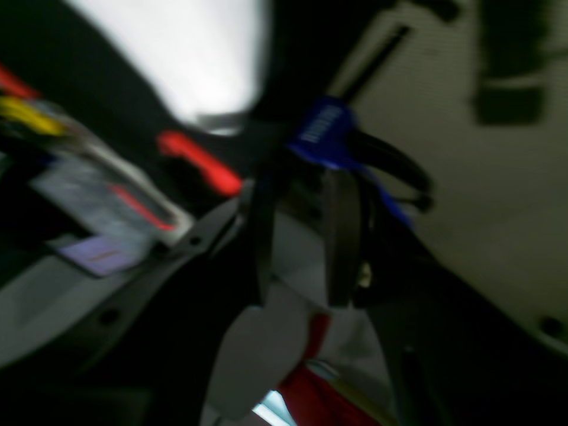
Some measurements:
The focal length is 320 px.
Out of the spot at pixel (47, 299) and the spot at pixel (44, 122), the one further from the camera is the spot at pixel (47, 299).
Out of the spot at pixel (53, 302) and the spot at pixel (209, 149), the one further from the camera is the spot at pixel (53, 302).
Out of the spot at pixel (68, 262) and the spot at pixel (244, 134), the one further from the camera is the spot at pixel (68, 262).
Relative to the camera, the spot at pixel (129, 202) sits at a depth of 0.397m.
